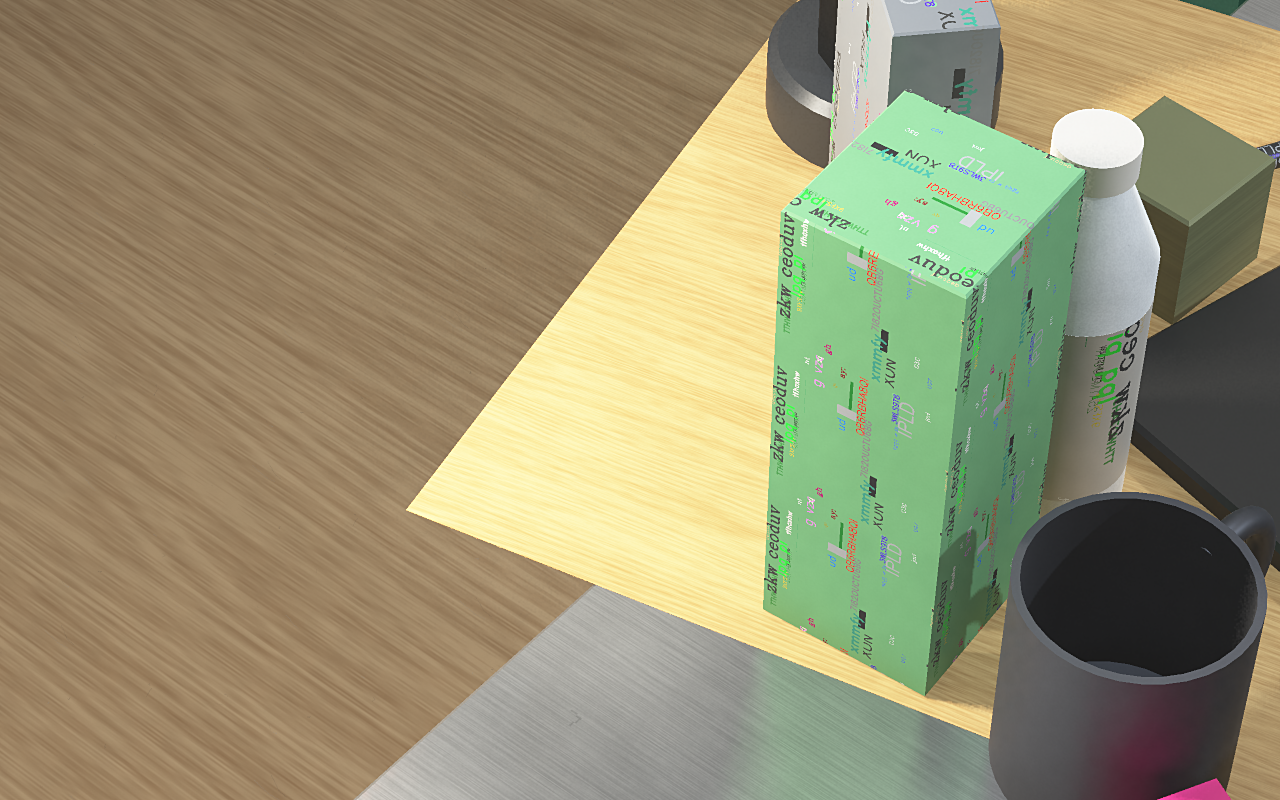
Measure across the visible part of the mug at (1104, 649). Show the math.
Physical span ≈ 7.9 cm
Endpoints: (1002, 636), (1253, 668)
Apparent span = √((1253 − 1002)² + (668 − 636)²) = 253 px
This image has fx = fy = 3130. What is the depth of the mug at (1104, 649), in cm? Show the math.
Distance from the camera = focal length × physical span / apparent span = 3130 × 7.9 / 253 = 97.7 cm
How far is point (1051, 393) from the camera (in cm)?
104.5
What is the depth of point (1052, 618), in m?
1.055
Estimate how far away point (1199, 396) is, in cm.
115.8
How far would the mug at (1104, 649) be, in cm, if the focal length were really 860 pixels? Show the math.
Distance from the camera = focal length × physical span / apparent span = 860 × 7.9 / 253 = 26.9 cm
